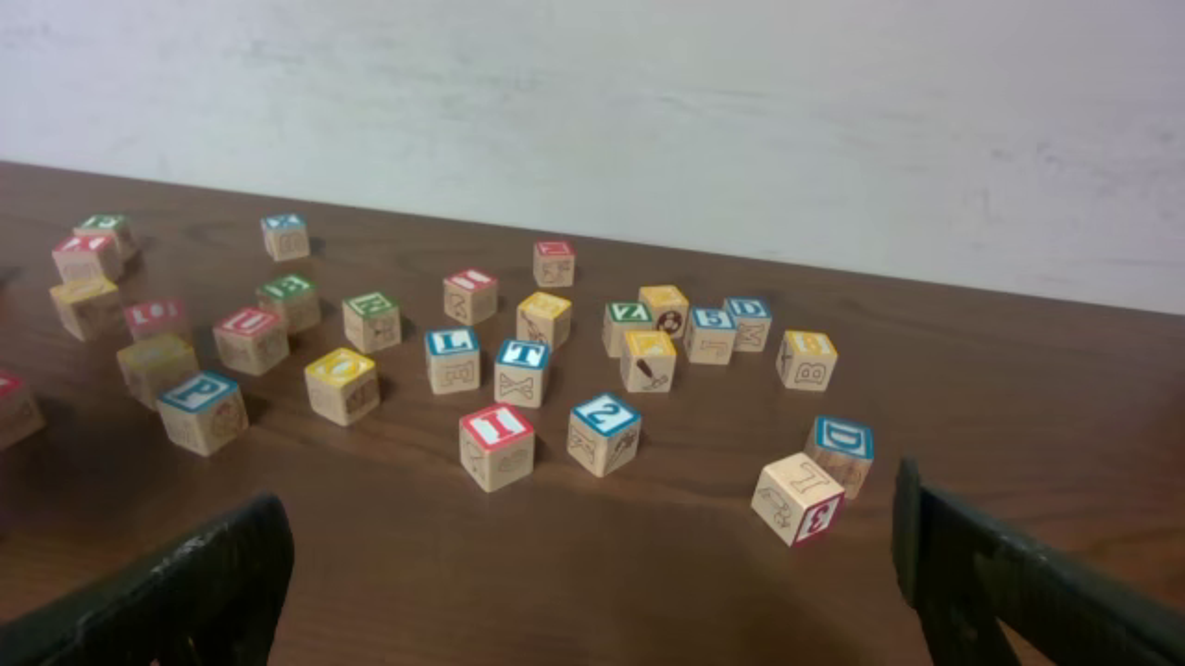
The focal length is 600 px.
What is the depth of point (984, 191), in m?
0.556
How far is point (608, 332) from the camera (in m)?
0.436
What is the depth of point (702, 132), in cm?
56.0
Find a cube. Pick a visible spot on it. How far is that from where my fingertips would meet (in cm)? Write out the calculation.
Where the fingertips would meet: pixel (585, 551), depth ≈ 9.5 cm
Cube: pixel (800, 493), depth ≈ 29.7 cm
Forward = object depth − fingertip depth = 29.7 − 9.5 = 20.2 cm
Right of the fingertips ≈ 10.6 cm
Down from the fingertips ≈ 4.6 cm
Total distance = √(forward² + right² + down²) = √(20.2² + 10.6² + 4.6²) = 23.3 cm
